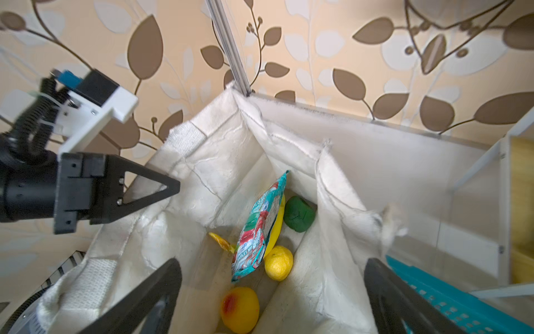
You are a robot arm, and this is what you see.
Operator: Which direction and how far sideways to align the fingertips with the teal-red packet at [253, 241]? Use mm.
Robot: Roughly 28 millimeters left for the teal-red packet at [253, 241].
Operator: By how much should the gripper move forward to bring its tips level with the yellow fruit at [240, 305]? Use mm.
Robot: That'd be 116 millimeters.
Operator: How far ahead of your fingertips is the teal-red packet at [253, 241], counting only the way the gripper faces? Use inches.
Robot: About 5.6 inches along the axis.
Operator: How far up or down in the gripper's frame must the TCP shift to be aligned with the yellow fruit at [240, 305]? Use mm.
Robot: The TCP, moving up or down in the gripper's own frame to center on the yellow fruit at [240, 305], needs to go 250 millimeters down.
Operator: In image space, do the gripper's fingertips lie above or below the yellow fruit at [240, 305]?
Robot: The gripper's fingertips appear above the yellow fruit at [240, 305] in the image.
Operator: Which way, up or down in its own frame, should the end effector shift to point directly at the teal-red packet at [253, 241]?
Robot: In the gripper's frame, pointing straight at the teal-red packet at [253, 241] requires the gripper to move down.
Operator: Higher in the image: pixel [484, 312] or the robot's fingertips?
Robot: In the image, the robot's fingertips appear higher than pixel [484, 312].
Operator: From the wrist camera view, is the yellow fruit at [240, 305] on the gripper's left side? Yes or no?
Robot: yes
